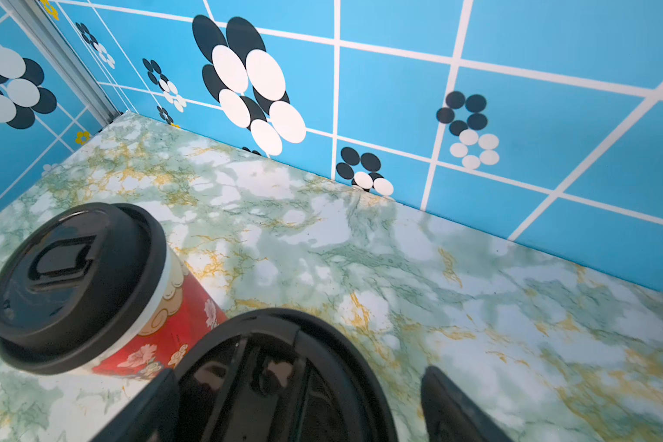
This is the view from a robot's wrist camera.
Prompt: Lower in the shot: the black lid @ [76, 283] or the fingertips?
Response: The fingertips are lower in the shot.

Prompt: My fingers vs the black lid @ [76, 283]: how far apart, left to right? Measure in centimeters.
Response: The side offset from the fingertips to the black lid @ [76, 283] works out to 10.0 cm left.

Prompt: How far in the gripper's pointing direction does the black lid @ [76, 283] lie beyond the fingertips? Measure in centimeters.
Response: Ignoring sideways offset, the black lid @ [76, 283] is ahead of the fingertips along the gripper's axis by 4.3 cm.

